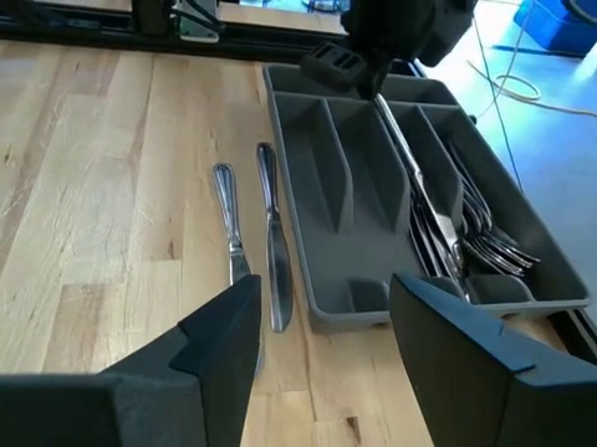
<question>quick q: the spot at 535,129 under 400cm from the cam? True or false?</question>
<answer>True.</answer>
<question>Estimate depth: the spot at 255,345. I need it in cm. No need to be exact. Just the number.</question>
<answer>9</answer>
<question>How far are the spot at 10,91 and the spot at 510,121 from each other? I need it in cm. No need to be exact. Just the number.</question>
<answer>235</answer>
